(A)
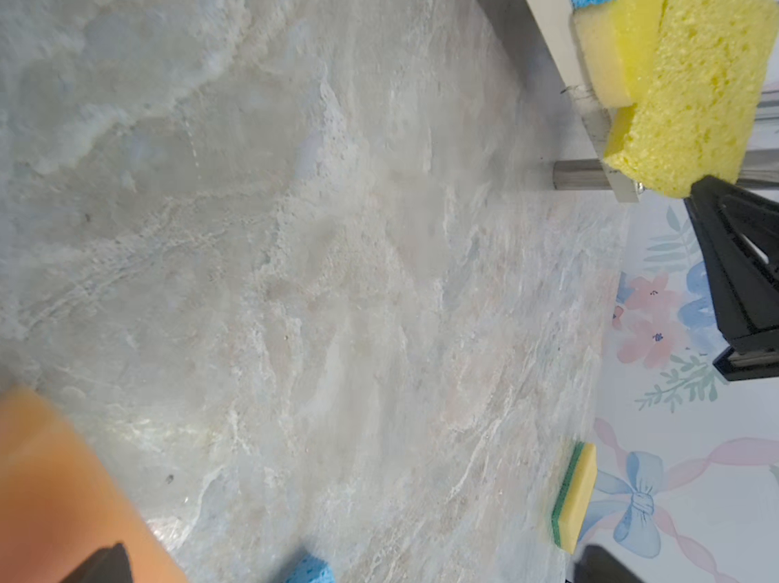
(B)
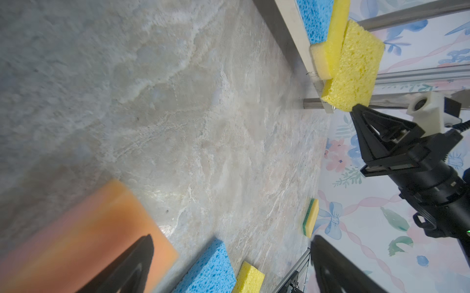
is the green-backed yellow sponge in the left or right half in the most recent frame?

right

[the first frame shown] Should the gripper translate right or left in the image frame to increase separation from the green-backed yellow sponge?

left

